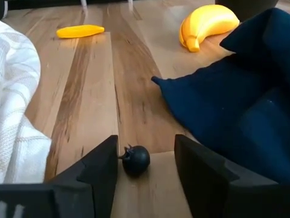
How much up or down, in gripper terms, separates the jaws' aim from the yellow banana at (206, 22) (inches)? Answer: Up 2.8 inches.
Compared with the jaws, is the yellow banana at (206, 22) on the left or the right? Answer: Right.
Tell me the along-axis distance from the gripper's tips to the yellow banana at (206, 22). [inches] Answer: 5.9 inches.
